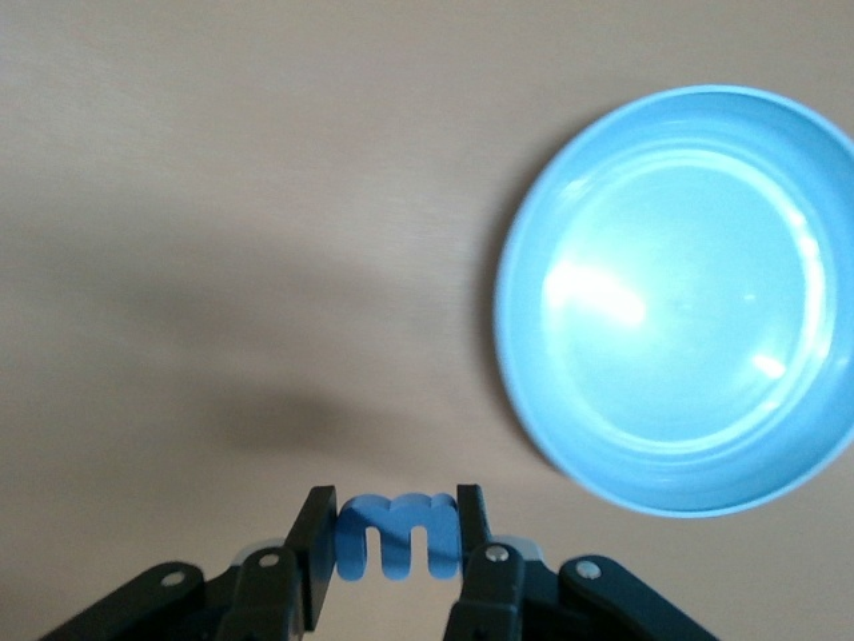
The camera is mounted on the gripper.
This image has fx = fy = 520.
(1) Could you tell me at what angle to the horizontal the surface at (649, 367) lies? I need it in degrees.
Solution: 1
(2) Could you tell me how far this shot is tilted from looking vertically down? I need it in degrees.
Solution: 8
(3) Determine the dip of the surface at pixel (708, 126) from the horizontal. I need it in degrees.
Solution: 31
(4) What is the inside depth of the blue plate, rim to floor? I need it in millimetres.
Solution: 20
